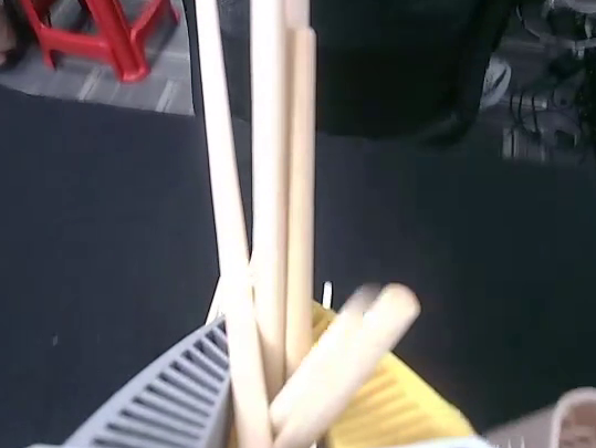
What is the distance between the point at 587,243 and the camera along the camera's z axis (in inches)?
15.16

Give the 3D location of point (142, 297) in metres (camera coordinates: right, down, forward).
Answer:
(-0.115, 0.054, 0.371)

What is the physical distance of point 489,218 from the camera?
396 millimetres

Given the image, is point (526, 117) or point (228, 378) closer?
point (228, 378)

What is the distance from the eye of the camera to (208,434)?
8.3cm

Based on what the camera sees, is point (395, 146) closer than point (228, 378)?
No

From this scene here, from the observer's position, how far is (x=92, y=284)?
377 millimetres

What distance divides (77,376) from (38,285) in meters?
0.079

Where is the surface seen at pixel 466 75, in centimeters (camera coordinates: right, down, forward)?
(23.7, -20.9, 70.9)

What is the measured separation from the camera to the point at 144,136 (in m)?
0.441

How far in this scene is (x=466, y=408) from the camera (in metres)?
0.332

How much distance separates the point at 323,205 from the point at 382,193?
0.162 feet

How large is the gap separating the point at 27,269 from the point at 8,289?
0.74 inches

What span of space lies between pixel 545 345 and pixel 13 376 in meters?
0.366

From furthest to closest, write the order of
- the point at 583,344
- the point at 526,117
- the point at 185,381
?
the point at 526,117 → the point at 583,344 → the point at 185,381

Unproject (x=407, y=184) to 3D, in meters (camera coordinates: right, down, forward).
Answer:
(0.090, -0.033, 0.413)

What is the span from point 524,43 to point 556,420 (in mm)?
1584

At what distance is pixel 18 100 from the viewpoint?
0.462 meters

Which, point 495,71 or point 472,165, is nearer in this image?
point 472,165

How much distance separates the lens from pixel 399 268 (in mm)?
378

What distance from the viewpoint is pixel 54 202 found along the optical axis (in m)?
0.410

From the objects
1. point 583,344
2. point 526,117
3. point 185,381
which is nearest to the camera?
point 185,381

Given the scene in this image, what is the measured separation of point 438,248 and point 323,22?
0.330m
